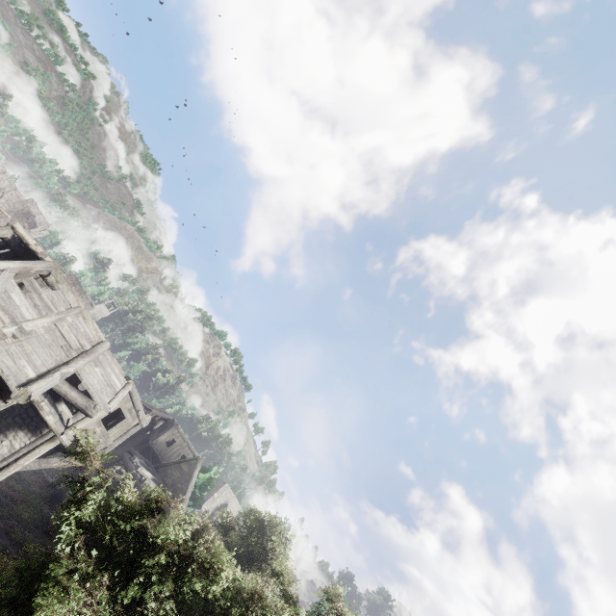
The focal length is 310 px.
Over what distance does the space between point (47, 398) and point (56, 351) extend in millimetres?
2654

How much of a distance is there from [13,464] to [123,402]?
4702 mm

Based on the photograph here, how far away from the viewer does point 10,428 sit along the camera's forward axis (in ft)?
44.5

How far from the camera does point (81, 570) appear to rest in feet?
20.4

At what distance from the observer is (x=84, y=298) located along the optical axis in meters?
40.8

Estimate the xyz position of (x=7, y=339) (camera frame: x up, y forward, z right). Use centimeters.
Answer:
(-107, 1058, -1033)

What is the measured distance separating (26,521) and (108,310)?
237 ft

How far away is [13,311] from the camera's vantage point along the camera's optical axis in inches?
450

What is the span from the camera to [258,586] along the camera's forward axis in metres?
8.04

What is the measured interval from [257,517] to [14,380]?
12.2 meters

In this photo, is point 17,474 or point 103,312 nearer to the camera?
point 17,474

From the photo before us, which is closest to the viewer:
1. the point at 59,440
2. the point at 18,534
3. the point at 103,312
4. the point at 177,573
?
the point at 177,573

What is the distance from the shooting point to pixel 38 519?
739 inches

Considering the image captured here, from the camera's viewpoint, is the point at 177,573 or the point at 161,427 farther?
the point at 161,427

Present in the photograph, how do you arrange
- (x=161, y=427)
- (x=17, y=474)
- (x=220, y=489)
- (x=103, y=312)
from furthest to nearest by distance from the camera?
(x=103, y=312), (x=220, y=489), (x=161, y=427), (x=17, y=474)

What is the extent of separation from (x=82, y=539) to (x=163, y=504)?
187 cm

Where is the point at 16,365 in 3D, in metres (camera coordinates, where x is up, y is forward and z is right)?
(-1.94, 10.45, -9.88)

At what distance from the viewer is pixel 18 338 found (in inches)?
431

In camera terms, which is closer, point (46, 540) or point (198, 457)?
point (46, 540)

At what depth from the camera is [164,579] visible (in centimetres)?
682

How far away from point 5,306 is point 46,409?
434 cm

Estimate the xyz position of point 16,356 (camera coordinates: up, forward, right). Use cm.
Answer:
(-167, 1061, -1003)

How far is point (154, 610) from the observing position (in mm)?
7105
